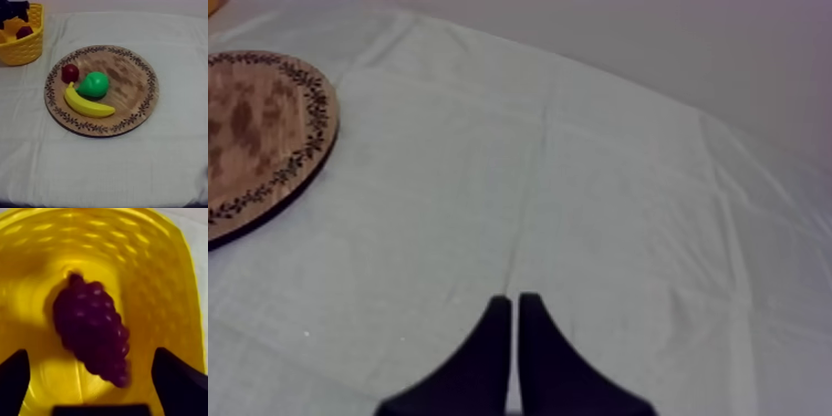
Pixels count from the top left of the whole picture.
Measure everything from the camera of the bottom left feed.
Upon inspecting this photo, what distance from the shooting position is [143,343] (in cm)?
24.3

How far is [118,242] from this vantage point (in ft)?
0.726

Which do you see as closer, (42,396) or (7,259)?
(7,259)

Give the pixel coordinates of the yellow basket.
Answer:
(11, 274)

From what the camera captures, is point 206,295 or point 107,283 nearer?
point 107,283

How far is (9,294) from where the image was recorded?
0.218 m

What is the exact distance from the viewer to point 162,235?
0.601ft

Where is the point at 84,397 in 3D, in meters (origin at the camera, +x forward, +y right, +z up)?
(0.245, -0.022, -0.104)

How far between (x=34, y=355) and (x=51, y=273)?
10.1cm

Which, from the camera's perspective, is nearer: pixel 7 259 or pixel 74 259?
pixel 7 259

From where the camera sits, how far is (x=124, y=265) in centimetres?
25.1

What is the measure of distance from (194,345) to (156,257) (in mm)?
93

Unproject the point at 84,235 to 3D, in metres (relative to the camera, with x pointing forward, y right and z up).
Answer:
(0.216, -0.020, 0.081)

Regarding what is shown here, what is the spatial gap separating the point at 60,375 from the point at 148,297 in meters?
0.135

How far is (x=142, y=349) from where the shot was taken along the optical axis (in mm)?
245

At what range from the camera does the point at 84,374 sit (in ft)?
0.816

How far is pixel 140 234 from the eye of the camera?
20.0 cm

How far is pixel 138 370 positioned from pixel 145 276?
0.362 ft
